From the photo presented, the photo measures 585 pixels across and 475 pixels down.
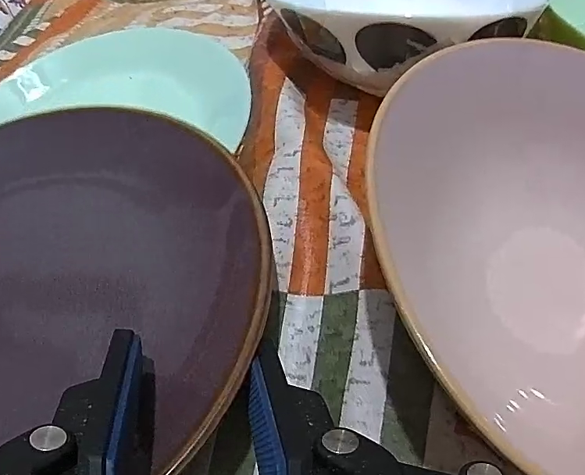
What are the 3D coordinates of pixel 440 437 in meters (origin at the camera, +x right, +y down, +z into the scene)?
(0.042, 0.052, 0.118)

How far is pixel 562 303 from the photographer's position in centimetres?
15.1

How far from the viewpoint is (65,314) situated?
138 mm

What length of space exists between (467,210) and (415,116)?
0.04m

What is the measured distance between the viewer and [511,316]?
5.94 inches

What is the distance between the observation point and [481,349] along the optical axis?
0.14 m

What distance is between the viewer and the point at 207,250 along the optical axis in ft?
0.45

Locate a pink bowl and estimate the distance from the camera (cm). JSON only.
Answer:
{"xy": [575, 262], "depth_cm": 15.8}

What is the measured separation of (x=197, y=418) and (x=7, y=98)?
251 mm

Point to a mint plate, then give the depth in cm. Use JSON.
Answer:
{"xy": [123, 80], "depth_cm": 25.8}

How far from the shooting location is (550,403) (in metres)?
0.13

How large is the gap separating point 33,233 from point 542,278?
0.19m

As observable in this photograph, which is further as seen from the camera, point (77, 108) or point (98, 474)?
point (77, 108)

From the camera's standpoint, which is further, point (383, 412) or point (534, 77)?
point (534, 77)

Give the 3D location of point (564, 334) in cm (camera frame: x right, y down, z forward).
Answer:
(9.6, 3.2, 14.5)

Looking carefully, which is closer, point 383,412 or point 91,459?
point 91,459

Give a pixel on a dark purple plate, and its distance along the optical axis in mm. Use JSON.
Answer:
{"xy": [44, 293], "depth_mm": 144}

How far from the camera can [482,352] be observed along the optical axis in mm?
139

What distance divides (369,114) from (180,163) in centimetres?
8.9

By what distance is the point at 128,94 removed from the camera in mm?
253

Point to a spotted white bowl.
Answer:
(404,12)
